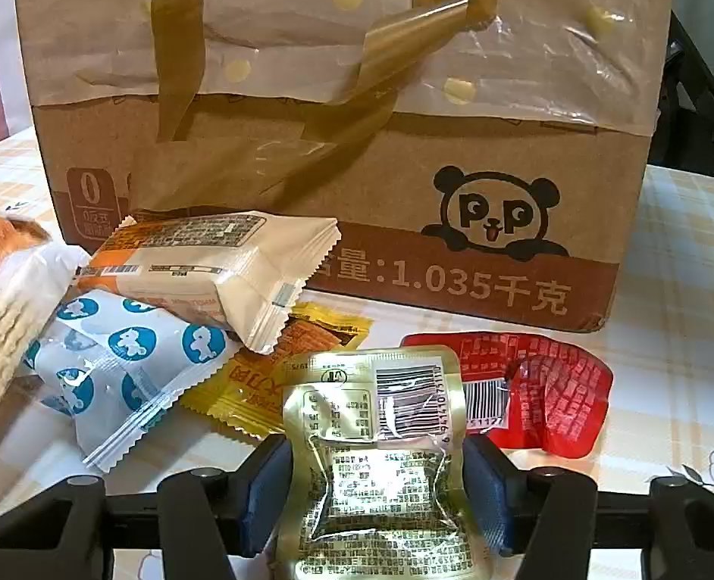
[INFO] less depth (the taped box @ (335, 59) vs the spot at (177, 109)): taped box @ (335, 59)
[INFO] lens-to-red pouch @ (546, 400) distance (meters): 0.168
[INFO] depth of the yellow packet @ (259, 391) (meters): 0.185
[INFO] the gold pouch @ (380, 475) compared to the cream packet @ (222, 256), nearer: gold pouch
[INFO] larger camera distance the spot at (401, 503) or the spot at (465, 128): spot at (465, 128)
